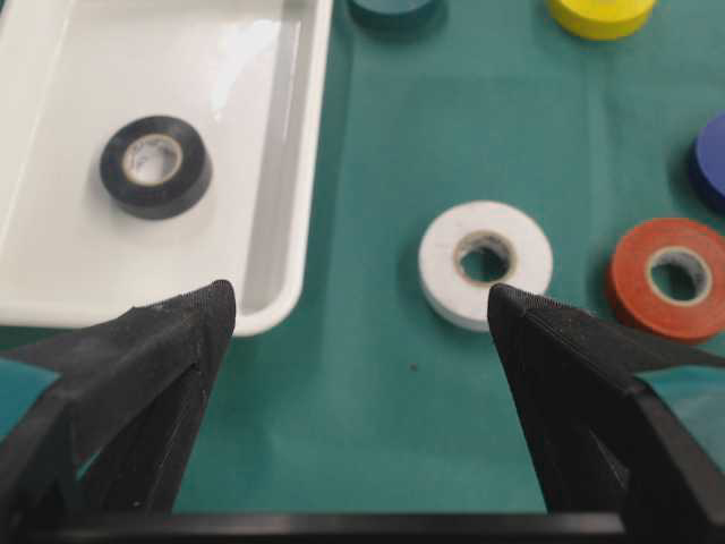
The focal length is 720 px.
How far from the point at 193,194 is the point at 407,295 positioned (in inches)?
5.84

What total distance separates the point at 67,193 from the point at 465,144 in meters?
0.26

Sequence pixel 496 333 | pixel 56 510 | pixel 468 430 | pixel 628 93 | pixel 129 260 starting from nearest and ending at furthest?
pixel 56 510 → pixel 496 333 → pixel 468 430 → pixel 129 260 → pixel 628 93

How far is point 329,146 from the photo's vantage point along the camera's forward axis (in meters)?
0.48

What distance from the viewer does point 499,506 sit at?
1.262 ft

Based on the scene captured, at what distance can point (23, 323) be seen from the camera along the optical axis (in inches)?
15.57

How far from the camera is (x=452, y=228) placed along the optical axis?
1.419 feet

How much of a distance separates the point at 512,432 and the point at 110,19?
405 millimetres

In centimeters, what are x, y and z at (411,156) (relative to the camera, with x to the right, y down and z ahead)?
(3.5, -7.5, 47.6)

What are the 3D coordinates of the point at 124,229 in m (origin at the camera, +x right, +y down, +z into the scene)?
(-0.150, -0.026, 0.459)

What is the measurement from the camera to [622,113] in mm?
481

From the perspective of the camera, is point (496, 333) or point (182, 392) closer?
point (182, 392)

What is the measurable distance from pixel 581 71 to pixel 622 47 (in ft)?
0.12

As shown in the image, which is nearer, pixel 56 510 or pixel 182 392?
pixel 56 510

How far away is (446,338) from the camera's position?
16.69 inches

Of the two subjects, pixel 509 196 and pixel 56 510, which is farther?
pixel 509 196

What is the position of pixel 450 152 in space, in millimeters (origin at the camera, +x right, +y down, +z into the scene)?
(60, -78, 476)

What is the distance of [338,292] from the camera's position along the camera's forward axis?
0.44 m

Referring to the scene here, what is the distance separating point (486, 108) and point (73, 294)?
294 mm

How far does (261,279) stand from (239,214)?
0.05 m

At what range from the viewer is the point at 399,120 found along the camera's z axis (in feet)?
1.60

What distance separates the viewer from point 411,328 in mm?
428

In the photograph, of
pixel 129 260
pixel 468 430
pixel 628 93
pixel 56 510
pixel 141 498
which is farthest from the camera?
pixel 628 93
